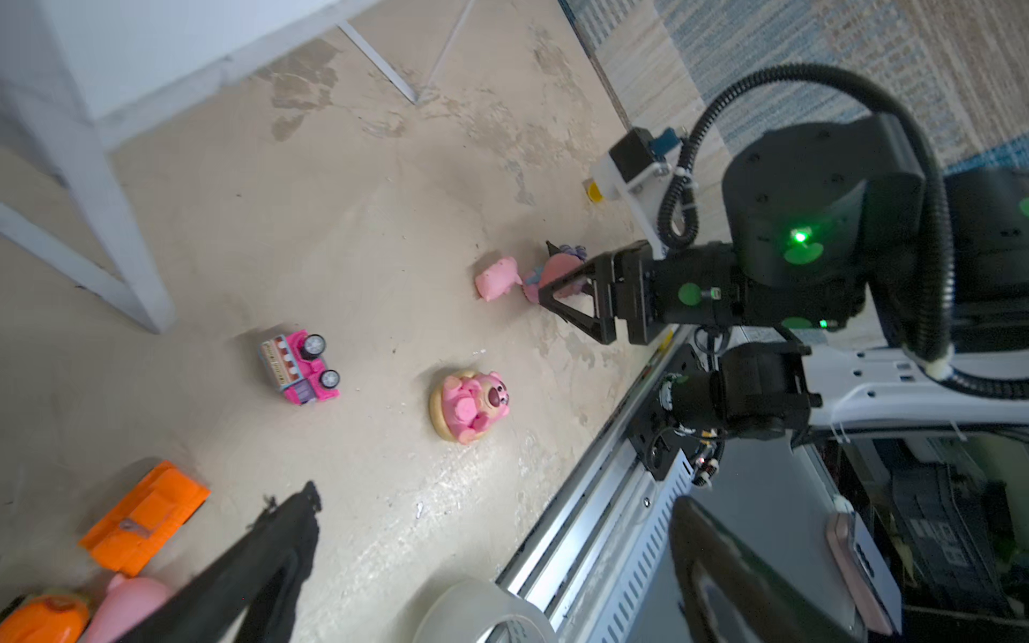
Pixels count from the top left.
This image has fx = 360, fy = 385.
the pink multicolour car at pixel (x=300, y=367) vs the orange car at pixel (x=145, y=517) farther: pink multicolour car
